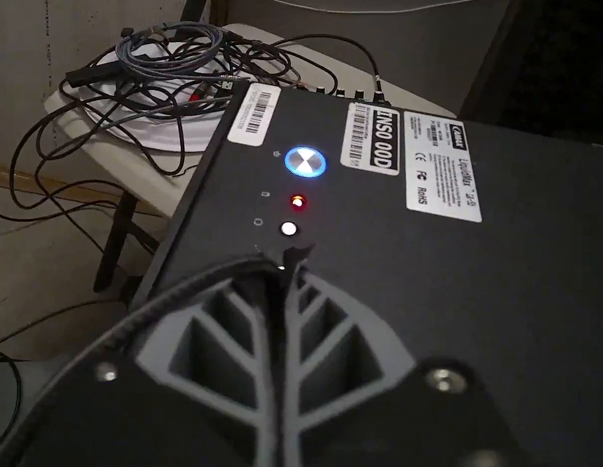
I'd like to know the distance between the point at (11, 96) and the point at (7, 165).
Options: 6.2 cm | 3.6 cm | 18.1 cm | 10.6 cm
=> 18.1 cm
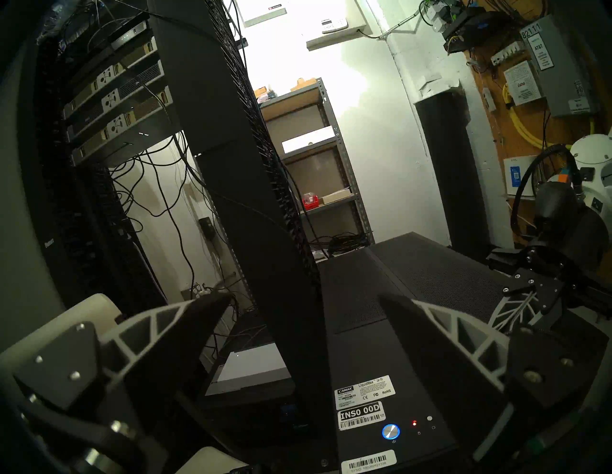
I'd like to know the distance between the point at (87, 245) and the point at (178, 321).
Options: 87.4 cm | 190.7 cm
=> 87.4 cm
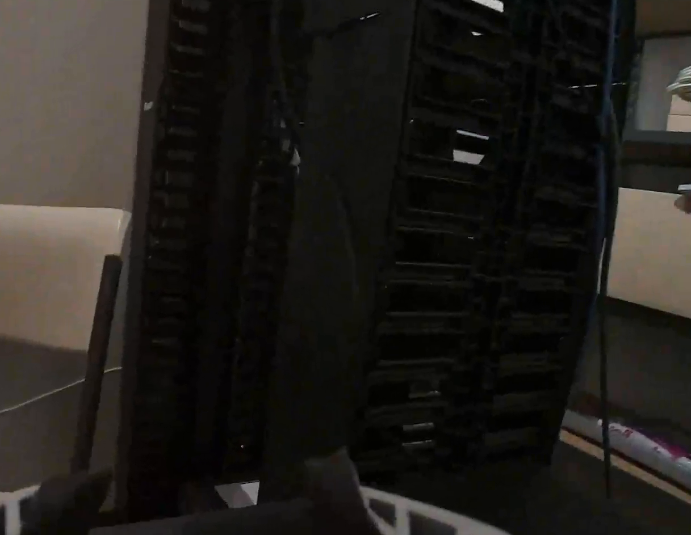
I'd like to know the distance between the point at (51, 55) and the point at (404, 467).
Options: 388.2 cm | 152.5 cm | 243.3 cm | 95.6 cm
=> 95.6 cm
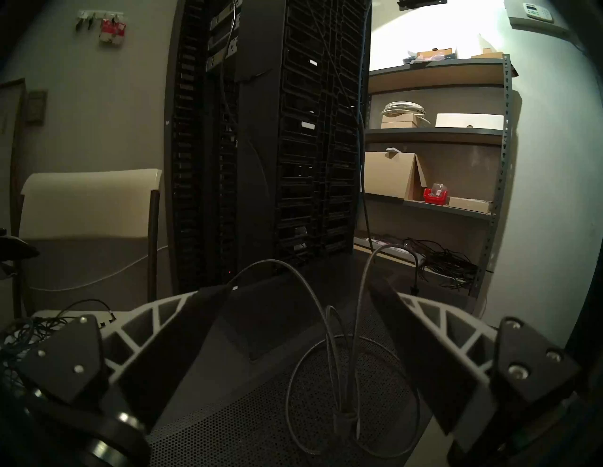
I'd like to know the distance between the point at (169, 123) and the point at (177, 118).
Options: 1.4 cm | 4.9 cm | 9.2 cm | 2.6 cm
=> 4.9 cm
